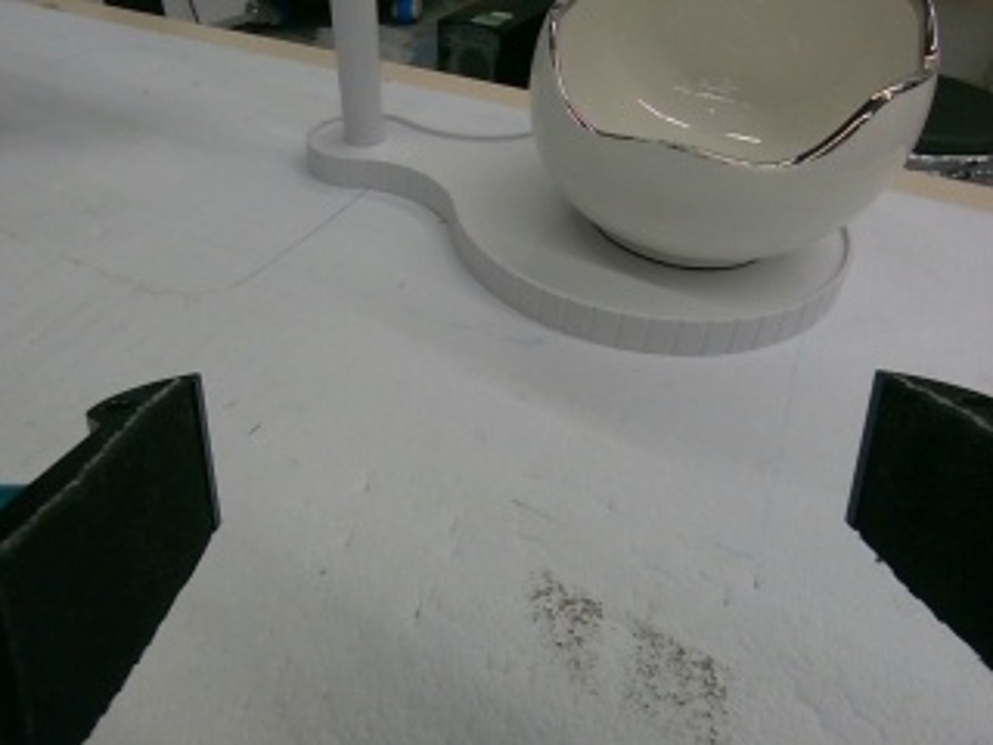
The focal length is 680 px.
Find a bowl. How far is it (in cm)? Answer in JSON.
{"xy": [733, 107], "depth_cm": 26.7}
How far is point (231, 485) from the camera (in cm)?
19.4
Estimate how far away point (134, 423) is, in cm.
7.3
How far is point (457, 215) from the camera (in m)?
0.283
